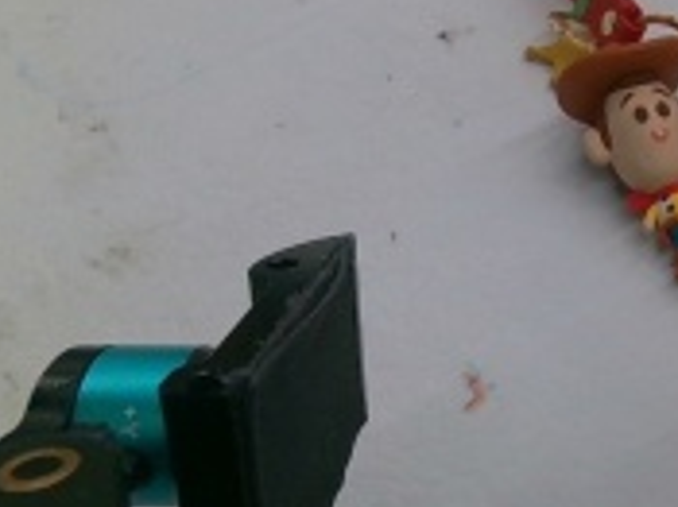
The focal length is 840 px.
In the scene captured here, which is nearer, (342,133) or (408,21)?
(342,133)

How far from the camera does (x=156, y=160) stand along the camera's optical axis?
268 millimetres

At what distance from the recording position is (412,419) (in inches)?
7.81

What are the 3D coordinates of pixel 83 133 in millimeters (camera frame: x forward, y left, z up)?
(280, 76, 37)

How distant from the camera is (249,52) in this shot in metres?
0.295

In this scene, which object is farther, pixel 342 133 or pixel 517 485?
pixel 342 133

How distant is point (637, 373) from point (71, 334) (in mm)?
142

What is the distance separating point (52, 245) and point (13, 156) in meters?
0.042

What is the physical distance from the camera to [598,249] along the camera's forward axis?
220 millimetres

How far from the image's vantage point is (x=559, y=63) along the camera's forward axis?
265mm

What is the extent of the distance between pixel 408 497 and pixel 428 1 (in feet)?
0.601

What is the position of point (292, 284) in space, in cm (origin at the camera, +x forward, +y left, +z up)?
(9.3, 0.4, -0.3)

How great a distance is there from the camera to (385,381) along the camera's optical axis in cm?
20.6

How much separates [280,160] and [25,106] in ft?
0.293

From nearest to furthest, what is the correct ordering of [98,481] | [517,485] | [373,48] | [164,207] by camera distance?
[98,481] → [517,485] → [164,207] → [373,48]

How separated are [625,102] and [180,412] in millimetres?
181

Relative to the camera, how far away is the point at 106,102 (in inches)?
11.37

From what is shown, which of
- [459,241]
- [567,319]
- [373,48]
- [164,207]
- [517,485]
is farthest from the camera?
[373,48]

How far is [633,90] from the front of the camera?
0.722ft

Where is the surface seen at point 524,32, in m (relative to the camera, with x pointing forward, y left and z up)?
(0.281, -0.063, 0.075)

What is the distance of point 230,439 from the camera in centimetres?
7.4

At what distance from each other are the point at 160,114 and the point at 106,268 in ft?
0.201

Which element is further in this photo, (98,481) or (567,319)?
(567,319)
